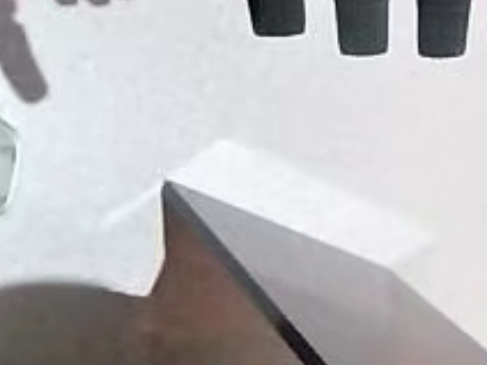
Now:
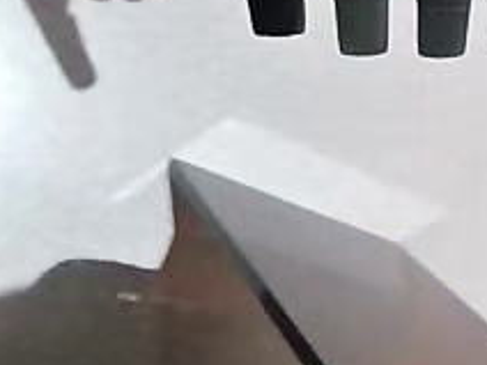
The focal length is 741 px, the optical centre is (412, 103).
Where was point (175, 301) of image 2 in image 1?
[164, 330]
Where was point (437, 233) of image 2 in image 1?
[428, 257]
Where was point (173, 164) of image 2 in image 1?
[167, 186]
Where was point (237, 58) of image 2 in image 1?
[232, 79]
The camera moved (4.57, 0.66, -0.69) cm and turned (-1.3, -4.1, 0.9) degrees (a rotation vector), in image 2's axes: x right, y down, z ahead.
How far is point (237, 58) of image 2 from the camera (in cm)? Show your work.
Same point in image 1: (232, 79)
Lens distortion: small
Without the rotation = (232, 79) rotated by (1.3, 4.1, -0.9) degrees = (287, 65)
Shift in x = 287 - 237 = 50 px
Pixels from centre = 287 - 412 = -125 px
Depth = (focal length · move right - pixels from centre · move ahead) / shift = (741 · 4.57 - (-125) · (-0.69)) / 50 = (3386.37 - 86.25) / 50 = 3300.12 / 50 = 66.0 cm
